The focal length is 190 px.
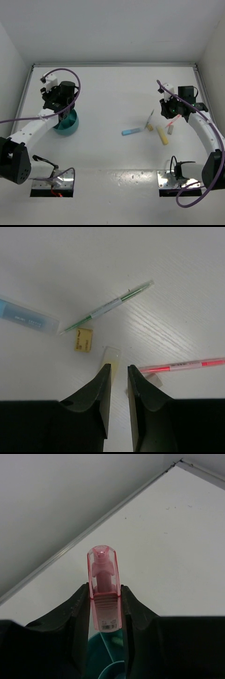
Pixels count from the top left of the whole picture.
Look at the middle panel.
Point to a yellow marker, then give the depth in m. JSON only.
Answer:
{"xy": [110, 356], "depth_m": 0.275}

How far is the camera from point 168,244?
0.831 feet

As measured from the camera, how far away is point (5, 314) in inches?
10.26

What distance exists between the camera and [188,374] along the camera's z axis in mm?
275

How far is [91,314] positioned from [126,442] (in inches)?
8.25

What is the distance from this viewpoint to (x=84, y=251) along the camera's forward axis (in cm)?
25.9

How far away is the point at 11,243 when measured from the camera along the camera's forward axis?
10.31 inches

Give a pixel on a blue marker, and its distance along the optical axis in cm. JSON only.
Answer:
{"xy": [13, 313], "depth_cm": 26.2}

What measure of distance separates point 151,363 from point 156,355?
0.53 inches

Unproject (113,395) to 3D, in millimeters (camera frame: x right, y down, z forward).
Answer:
(1, 86, 283)

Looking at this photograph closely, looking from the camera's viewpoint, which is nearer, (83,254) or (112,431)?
(83,254)

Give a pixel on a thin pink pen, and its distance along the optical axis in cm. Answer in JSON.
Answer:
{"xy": [184, 364], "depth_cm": 27.0}

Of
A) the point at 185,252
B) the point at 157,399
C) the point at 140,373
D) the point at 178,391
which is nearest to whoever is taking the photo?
the point at 157,399

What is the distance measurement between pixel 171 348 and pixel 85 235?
0.659ft

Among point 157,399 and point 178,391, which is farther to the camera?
point 178,391

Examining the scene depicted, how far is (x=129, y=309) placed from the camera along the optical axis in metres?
0.27

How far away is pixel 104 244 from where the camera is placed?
0.26 metres

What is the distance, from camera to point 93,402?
0.07m

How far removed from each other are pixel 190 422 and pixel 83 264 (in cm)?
26.6

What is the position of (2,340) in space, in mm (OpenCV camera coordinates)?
(-162, 1, 279)
